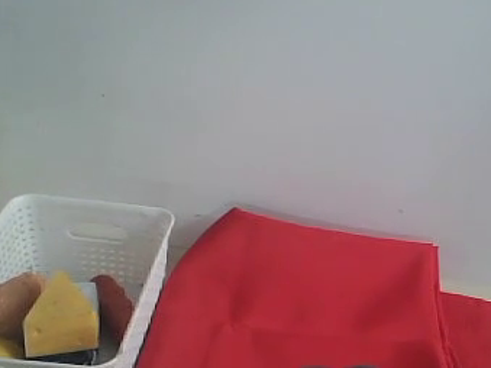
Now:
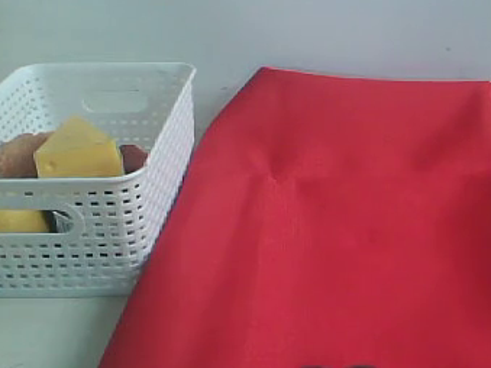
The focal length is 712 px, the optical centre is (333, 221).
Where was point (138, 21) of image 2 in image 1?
[126, 153]
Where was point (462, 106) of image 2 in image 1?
[405, 268]
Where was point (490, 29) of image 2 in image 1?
[437, 203]
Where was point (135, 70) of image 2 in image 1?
[119, 209]
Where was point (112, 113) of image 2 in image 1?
[92, 241]
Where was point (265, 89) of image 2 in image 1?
[234, 230]
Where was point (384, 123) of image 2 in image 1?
[335, 279]
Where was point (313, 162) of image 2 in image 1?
[268, 312]
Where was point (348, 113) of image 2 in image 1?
[304, 265]
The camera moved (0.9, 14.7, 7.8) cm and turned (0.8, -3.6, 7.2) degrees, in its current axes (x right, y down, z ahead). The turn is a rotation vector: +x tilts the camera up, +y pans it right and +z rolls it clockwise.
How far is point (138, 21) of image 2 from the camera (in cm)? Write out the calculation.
Same point in image 1: (126, 153)
Lens distortion: small
Corrected for the turn = (126, 153) rotated by (-0.8, 3.6, -7.2) degrees = (168, 187)
Disparity in y = 187 - 21 = 166 px
Pixels from centre = 187 - 221 = -34 px
Depth = (focal length * move down - pixels from centre * move ahead) / disparity = (712 * 14.7 - (-34) * 7.8) / 166 = (10466.4 - (-265.2)) / 166 = 10731.6 / 166 = 64.6 cm
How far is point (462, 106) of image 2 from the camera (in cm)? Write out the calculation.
Same point in image 1: (405, 268)
Lens distortion: small
Corrected for the turn = (405, 268) rotated by (-0.8, 3.6, -7.2) degrees = (457, 266)
Disparity in y = 266 - 106 = 160 px
Pixels from centre = 266 - 221 = 45 px
Depth = (focal length * move down - pixels from centre * move ahead) / disparity = (712 * 14.7 - 45 * 7.8) / 160 = (10466.4 - 351) / 160 = 10115.4 / 160 = 63.2 cm
